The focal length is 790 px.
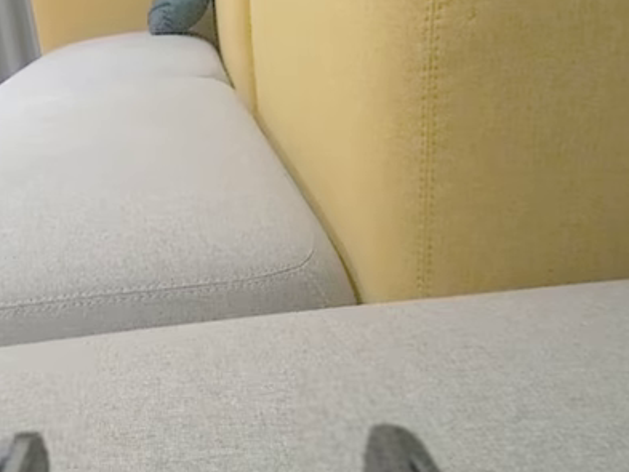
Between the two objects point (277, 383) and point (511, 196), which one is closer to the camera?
point (277, 383)

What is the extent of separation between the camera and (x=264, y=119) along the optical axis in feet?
4.484

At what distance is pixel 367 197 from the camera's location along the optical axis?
65.7cm

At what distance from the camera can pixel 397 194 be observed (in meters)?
0.610

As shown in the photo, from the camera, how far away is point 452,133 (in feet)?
1.866

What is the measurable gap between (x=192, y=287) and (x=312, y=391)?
29.5 cm

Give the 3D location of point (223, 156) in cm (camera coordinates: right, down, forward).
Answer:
(-10.5, -9.0, 92.9)

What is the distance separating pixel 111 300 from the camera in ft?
2.003

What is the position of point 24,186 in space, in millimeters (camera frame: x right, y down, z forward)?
(-294, -53, 794)

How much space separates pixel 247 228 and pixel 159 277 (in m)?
0.100

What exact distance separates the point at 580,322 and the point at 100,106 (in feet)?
3.267

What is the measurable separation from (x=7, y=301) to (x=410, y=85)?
1.112 feet

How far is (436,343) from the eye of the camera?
15.63 inches

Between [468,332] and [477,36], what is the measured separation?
0.221 m

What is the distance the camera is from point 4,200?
2.457 feet

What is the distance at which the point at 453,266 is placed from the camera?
0.598 m

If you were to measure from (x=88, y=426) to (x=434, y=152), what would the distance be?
33.9 cm

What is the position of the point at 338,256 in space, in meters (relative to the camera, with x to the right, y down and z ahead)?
(0.021, 0.020, 0.745)

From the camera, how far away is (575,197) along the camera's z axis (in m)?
0.580
